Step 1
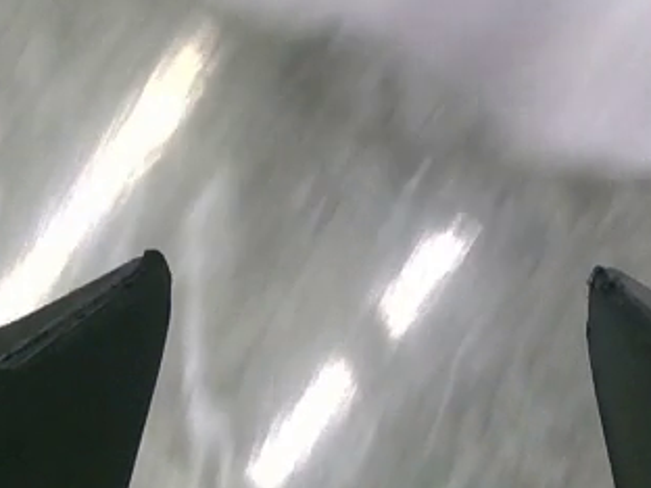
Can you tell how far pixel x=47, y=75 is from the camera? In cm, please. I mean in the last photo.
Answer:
28.0 centimeters
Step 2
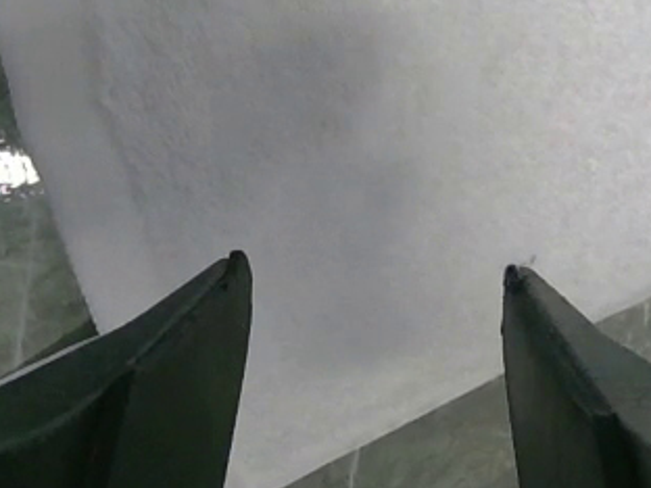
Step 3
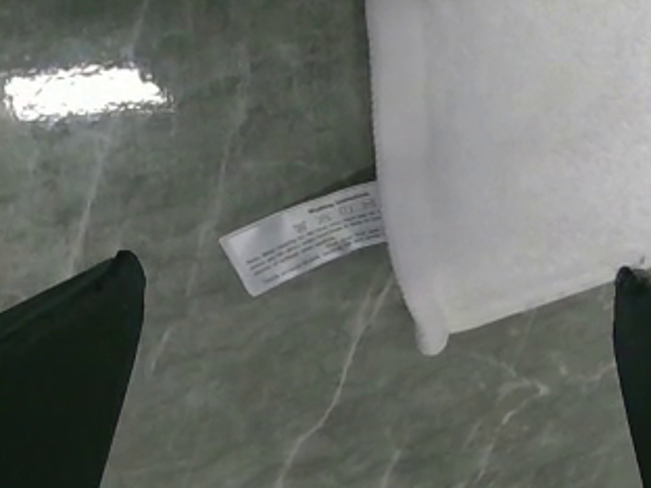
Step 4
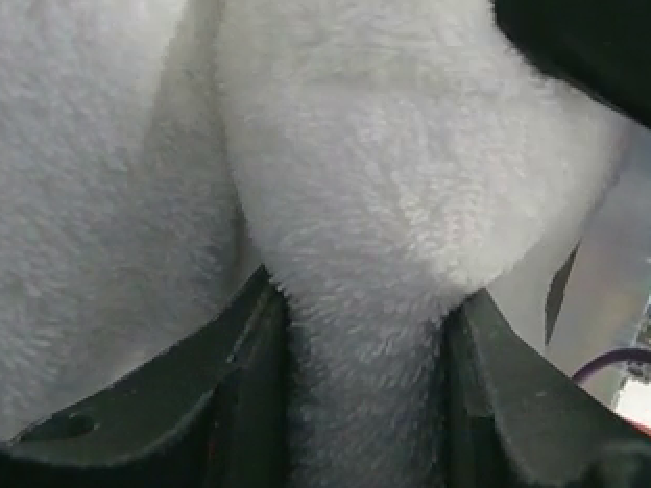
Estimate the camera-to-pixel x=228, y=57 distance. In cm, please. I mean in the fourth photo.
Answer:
13.2 centimeters
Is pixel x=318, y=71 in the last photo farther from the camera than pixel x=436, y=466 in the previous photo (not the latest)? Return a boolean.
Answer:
false
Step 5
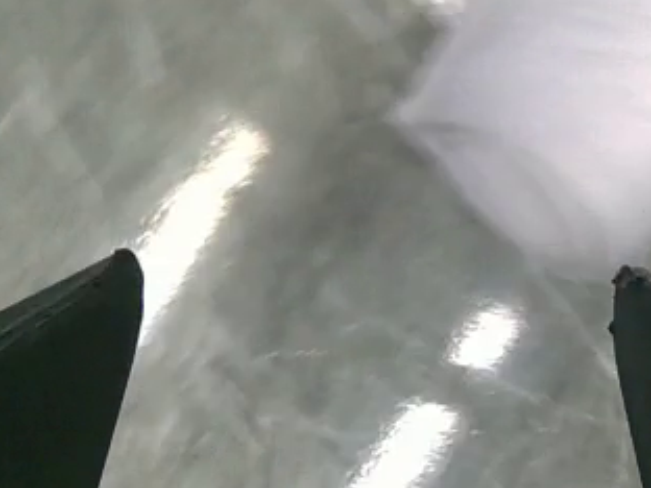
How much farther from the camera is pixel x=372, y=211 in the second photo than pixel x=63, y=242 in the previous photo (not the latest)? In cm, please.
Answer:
9.8 centimeters
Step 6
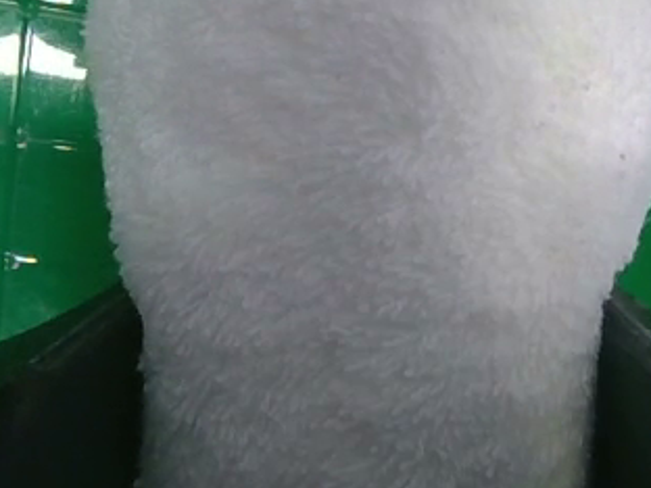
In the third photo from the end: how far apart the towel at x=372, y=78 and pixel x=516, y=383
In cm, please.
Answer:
5.2 centimeters
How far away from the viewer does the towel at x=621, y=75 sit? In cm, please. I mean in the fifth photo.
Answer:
32.1 centimeters
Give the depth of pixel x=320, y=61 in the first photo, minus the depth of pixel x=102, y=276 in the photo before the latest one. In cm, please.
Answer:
14.3 centimeters
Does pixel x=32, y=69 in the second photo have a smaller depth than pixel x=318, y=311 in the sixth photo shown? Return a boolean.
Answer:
false
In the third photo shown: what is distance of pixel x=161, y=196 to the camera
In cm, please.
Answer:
26.5 centimeters
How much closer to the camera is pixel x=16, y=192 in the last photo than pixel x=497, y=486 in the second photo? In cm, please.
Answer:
12.6 centimeters
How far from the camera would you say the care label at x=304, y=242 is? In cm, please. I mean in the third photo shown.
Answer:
28.4 centimeters
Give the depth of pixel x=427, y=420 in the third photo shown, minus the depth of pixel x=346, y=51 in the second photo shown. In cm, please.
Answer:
12.7 centimeters
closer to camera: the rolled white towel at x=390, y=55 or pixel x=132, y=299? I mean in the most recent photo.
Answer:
the rolled white towel at x=390, y=55
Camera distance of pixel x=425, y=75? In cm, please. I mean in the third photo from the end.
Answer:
11.9 centimeters
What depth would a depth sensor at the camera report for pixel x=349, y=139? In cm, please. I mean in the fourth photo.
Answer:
12.2 centimeters
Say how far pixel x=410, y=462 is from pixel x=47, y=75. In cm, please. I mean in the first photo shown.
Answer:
19.4 centimeters
